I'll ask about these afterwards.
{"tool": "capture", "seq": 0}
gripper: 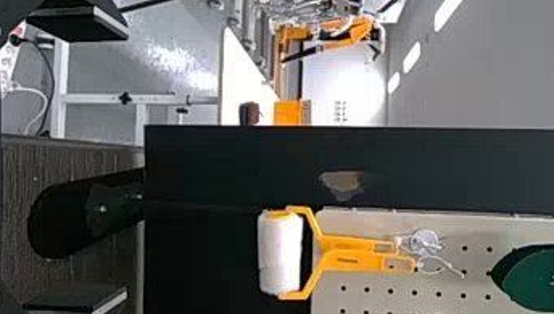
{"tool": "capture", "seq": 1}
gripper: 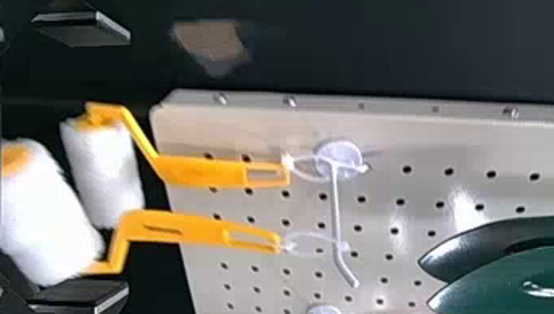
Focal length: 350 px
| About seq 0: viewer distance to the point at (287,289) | 0.423 metres |
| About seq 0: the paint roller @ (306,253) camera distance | 0.462 metres |
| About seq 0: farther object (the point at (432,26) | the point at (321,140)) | the point at (432,26) |
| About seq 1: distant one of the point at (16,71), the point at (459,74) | the point at (16,71) |
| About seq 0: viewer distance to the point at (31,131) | 1.263 metres |
